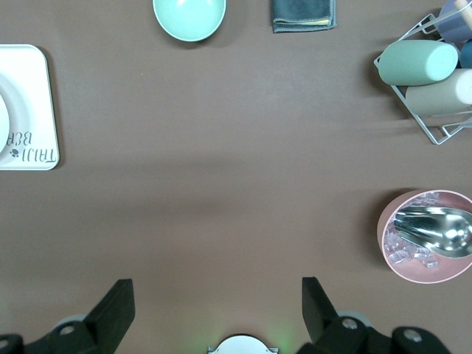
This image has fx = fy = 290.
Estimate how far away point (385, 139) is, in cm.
60.7
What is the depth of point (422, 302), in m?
0.682
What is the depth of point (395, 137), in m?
0.605
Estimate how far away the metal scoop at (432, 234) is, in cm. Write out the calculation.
Real size ≈ 9.1 cm
Opposite edges: (431, 251), (434, 207)
Size in the image = √((434 - 431)² + (251 - 207)²) = 44 px
Distance = focal length · real size / size in the image = 290 · 9.1 / 44 = 60.0 cm
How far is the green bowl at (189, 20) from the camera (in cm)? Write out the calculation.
Real size ≈ 12.2 cm
Opposite edges: (158, 21), (221, 21)
Size in the image = 221 - 158 = 63 px
Distance = focal length · real size / size in the image = 290 · 12.2 / 63 = 56.2 cm
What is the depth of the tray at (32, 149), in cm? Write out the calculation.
Real size ≈ 26.9 cm
Opposite edges: (29, 45), (29, 169)
Size in the image = 169 - 45 = 124 px
Distance = focal length · real size / size in the image = 290 · 26.9 / 124 = 62.9 cm
